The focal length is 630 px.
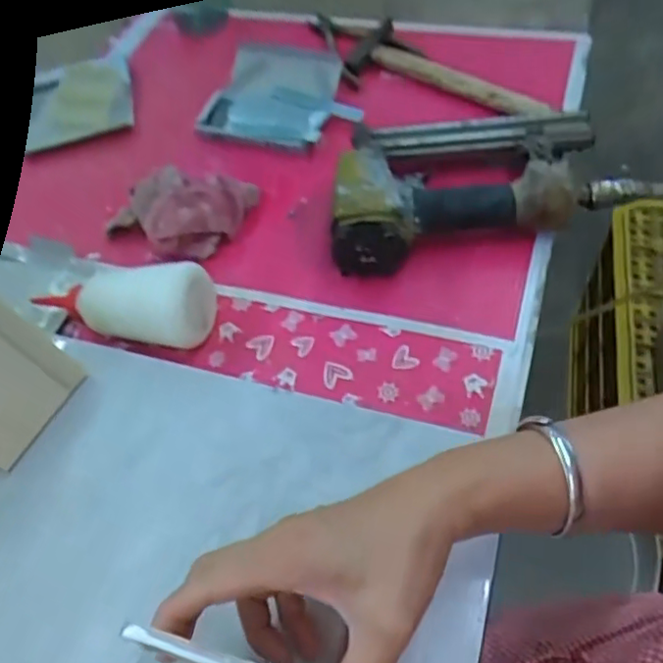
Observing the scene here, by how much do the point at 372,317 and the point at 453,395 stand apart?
92 mm

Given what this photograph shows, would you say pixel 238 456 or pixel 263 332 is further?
pixel 263 332

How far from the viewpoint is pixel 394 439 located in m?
0.43

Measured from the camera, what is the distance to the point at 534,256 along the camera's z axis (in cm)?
49.7

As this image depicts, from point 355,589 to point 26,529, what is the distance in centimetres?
23.9

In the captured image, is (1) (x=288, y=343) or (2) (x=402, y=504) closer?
(2) (x=402, y=504)

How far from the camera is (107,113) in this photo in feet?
2.23

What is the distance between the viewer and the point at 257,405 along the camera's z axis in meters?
0.44

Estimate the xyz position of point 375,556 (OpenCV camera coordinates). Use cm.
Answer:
(2.1, 10.7, 29.8)

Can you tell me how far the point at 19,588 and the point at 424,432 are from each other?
0.910ft

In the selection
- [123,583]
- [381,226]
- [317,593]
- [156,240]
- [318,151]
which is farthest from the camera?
[318,151]

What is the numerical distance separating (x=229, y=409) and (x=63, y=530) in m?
0.13

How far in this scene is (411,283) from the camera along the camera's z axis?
498mm

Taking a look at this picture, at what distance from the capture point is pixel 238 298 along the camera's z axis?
0.52 meters

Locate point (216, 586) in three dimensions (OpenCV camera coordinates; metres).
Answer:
(-0.056, 0.123, 0.302)

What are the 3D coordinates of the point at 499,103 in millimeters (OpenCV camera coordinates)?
(163, -221, 607)

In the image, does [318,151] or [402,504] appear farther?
[318,151]

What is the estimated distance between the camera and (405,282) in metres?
0.50

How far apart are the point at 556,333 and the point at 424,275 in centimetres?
67.1

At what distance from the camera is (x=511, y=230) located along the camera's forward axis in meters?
0.50

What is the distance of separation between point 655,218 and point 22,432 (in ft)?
3.06

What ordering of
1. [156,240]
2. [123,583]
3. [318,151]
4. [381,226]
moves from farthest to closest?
[318,151] > [156,240] > [381,226] > [123,583]

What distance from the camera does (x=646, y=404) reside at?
32.8 centimetres
